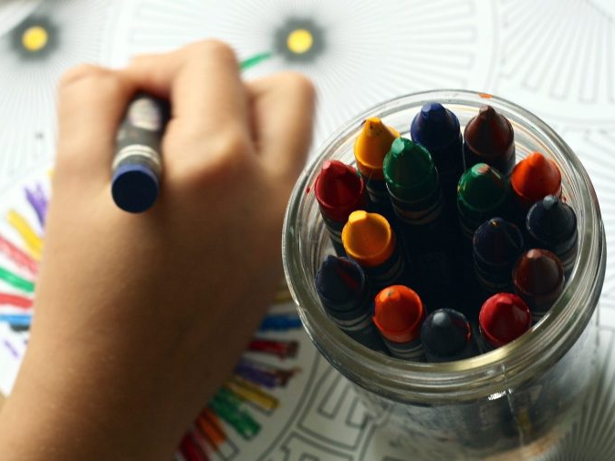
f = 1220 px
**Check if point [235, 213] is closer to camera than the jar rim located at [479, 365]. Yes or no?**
no

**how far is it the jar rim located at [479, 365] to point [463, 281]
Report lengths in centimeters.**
about 4.1 cm

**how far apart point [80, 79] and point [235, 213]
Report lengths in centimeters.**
about 7.8 cm

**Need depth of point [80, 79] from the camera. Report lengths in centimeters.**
about 40.0 cm

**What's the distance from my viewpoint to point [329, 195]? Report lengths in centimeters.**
about 28.9 cm

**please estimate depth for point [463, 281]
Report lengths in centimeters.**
about 31.2 cm

